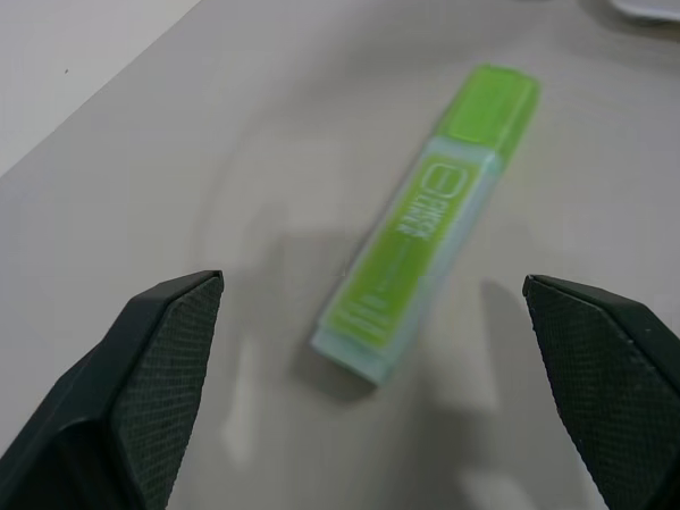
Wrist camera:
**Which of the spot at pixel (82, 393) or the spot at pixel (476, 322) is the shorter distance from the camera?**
spot at pixel (82, 393)

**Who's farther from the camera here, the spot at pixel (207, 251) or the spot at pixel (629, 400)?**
spot at pixel (207, 251)

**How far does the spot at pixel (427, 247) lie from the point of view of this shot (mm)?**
127

